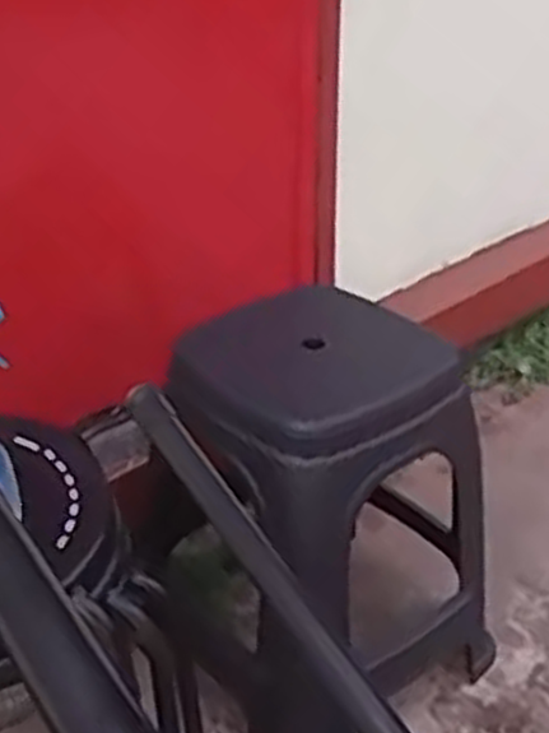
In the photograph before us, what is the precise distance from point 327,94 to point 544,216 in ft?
2.370

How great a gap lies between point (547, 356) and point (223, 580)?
918 mm

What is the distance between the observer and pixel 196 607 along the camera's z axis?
1.474 meters

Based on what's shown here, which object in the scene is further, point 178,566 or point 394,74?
point 394,74

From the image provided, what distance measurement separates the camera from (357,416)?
108.1 centimetres

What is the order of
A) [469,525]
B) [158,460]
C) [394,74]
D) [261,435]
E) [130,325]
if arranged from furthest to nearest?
[394,74] → [130,325] → [158,460] → [469,525] → [261,435]

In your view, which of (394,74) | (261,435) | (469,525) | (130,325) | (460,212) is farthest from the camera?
(460,212)

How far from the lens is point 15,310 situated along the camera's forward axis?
4.648 ft

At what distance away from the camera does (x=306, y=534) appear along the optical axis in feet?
3.460

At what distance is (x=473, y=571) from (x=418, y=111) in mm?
874

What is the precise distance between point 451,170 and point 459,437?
0.849 meters

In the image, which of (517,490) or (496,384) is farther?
(496,384)

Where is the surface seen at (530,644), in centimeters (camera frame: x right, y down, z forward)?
(34.4, 37.4, 141.8)

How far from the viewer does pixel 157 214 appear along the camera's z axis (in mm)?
1532

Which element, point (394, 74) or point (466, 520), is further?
point (394, 74)

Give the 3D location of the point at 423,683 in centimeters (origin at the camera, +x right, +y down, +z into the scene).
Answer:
(18.9, 40.4, 133.2)

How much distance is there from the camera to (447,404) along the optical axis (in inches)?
45.84

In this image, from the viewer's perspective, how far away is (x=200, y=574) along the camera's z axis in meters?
1.485

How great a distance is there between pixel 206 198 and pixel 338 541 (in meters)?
0.691

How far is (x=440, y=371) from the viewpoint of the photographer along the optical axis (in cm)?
115.9

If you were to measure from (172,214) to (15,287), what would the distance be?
0.932 ft

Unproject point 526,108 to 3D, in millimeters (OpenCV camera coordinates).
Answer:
(504, -518, 2031)

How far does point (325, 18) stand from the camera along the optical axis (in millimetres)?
1554
